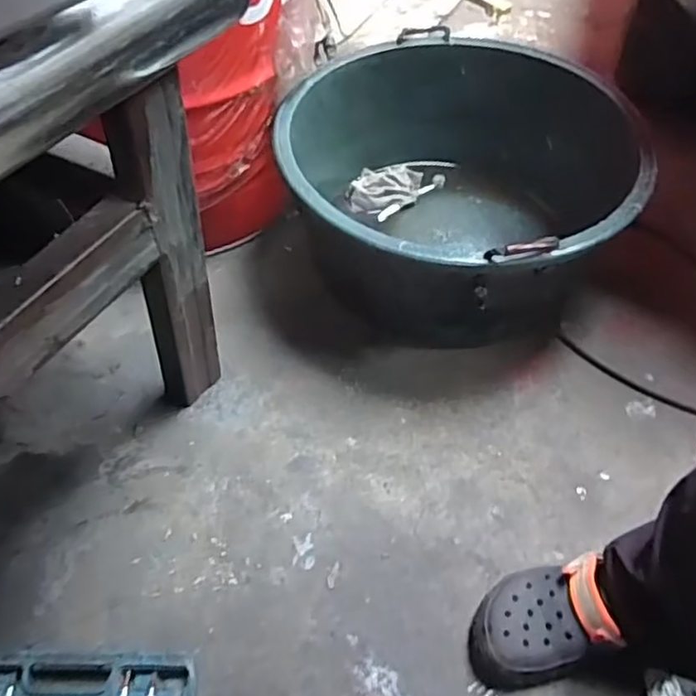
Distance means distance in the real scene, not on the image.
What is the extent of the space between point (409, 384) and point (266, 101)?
0.515 metres

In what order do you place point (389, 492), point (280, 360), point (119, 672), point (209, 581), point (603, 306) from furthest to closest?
point (603, 306) > point (280, 360) > point (389, 492) > point (209, 581) > point (119, 672)

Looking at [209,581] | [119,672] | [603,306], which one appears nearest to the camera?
[119,672]

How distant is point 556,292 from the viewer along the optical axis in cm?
116.4

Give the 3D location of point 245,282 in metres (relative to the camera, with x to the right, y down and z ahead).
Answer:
(-0.186, -0.121, 1.178)

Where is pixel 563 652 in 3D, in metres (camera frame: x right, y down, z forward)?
(0.245, 0.343, 0.735)

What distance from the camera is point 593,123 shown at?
49.05 inches

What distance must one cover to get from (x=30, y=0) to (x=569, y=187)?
112.1cm

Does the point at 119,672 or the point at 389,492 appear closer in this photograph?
the point at 119,672

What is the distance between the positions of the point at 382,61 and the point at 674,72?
33.07 inches

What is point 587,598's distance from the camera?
28.92 inches

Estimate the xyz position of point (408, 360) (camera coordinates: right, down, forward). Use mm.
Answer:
(102, 20, 1058)

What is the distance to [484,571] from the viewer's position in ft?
2.776

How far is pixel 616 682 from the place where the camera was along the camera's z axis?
2.563 ft

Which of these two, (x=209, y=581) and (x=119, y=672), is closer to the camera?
(x=119, y=672)

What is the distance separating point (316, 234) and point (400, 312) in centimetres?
22.8

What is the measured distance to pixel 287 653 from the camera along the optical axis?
76.1 centimetres

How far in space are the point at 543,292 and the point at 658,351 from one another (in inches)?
8.56

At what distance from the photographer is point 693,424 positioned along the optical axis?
1.003 m

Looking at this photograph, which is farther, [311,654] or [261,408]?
[261,408]

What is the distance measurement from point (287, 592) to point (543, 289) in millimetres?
694

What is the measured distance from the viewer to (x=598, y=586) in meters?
0.739

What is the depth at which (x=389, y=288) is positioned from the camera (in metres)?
1.181
